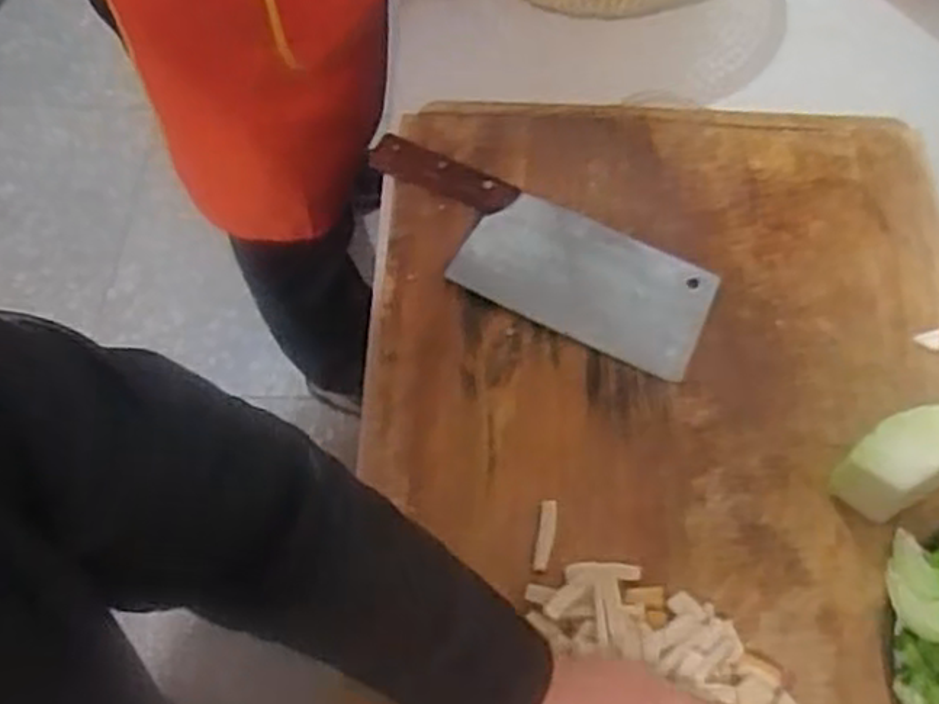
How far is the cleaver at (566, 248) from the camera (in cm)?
78.7
